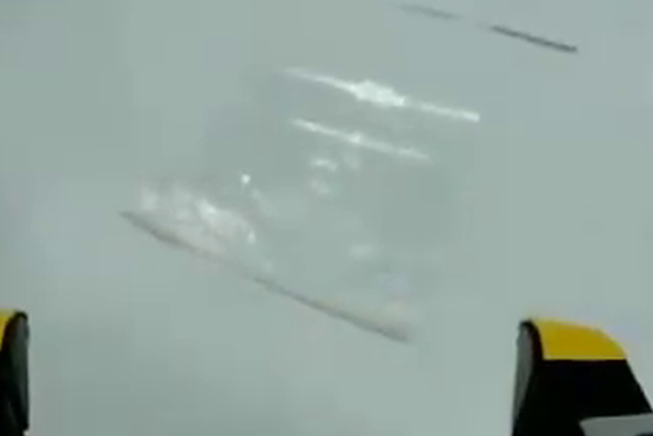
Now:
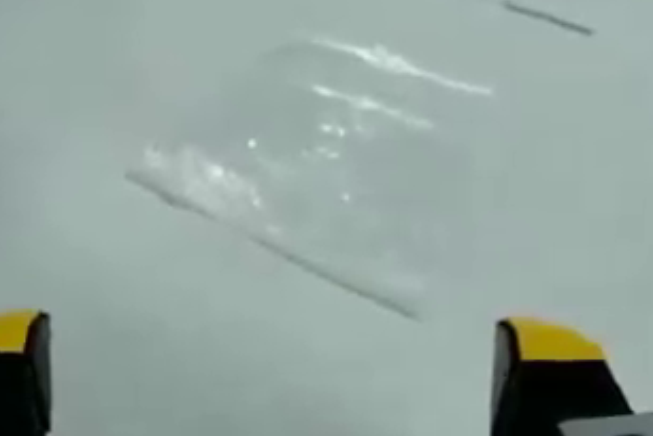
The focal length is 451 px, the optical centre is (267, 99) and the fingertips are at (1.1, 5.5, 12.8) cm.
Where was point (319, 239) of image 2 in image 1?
[311, 271]
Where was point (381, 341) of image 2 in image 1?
[375, 365]
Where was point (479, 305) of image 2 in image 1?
[475, 322]
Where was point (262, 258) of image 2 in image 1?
[255, 291]
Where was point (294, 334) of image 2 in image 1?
[289, 364]
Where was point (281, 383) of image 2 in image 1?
[276, 411]
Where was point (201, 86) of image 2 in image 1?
[192, 125]
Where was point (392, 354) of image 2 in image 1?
[386, 377]
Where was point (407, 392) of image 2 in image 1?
[401, 413]
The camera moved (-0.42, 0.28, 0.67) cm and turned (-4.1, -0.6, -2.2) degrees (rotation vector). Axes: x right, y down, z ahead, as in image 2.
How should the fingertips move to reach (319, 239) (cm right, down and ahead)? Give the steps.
Match in image 1: (311, 271)
Lens distortion: small
With the camera's turn undone = (311, 271) rotated by (4.1, 0.6, 2.2) degrees = (309, 237)
Disparity in x = 309 - 319 = -10 px
Pixels from centre = 309 - 267 = 42 px
Depth = (focal length * move right - pixels from centre * move ahead) / disparity = (451 * (-0.42) - 42 * 0.67) / (-10) = (-189.42 - 28.14) / (-10) = -217.56 / (-10) = 21.8 cm
Right of the camera: about 2.6 cm
Down from the camera: about 7.1 cm
Offset = (right, down, depth) - fingertips = (2.6, 7.1, 21.8) - (1.1, 5.5, 12.8) = (1.5, 1.6, 9.0) cm
Is that point where the fingertips would close? no
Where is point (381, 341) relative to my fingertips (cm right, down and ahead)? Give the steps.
Match in image 1: (375, 365)
Lens distortion: significant, but it mostly cancels in the depth
With the camera's turn undone = (375, 365) rotated by (4.1, 0.6, 2.2) degrees = (366, 328)
Disparity in x = 366 - 381 = -15 px
Pixels from centre = 366 - 267 = 99 px
Depth = (focal length * move right - pixels from centre * move ahead) / disparity = (451 * (-0.42) - 99 * 0.67) / (-15) = (-189.42 - 66.33) / (-15) = -255.75 / (-15) = 17.1 cm
Right of the camera: about 4.9 cm
Down from the camera: about 10.6 cm
Offset = (right, down, depth) - fingertips = (4.9, 10.6, 17.1) - (1.1, 5.5, 12.8) = (3.8, 5.1, 4.3) cm
Is that point where the fingertips would close? no
